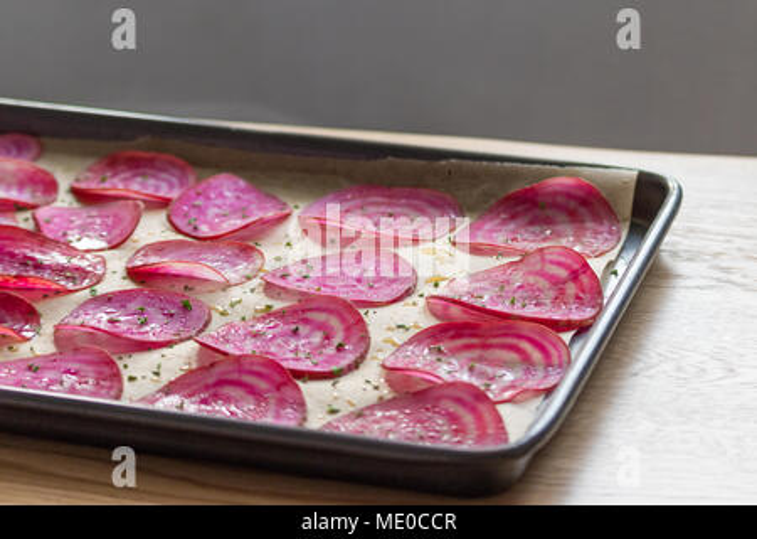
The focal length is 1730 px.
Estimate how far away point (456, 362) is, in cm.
62.5
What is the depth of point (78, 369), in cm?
62.1
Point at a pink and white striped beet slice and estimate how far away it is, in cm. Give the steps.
Location: (429, 418)
Edge pixels: (322, 426), (500, 416)
Span in the image = √((500 − 322)² + (426 − 416)²) = 178 px
Real span ≈ 6.0 cm
Depth = focal length × real span / span in the image = 1730 × 6.0 / 178 = 58.3 cm
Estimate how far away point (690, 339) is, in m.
0.659
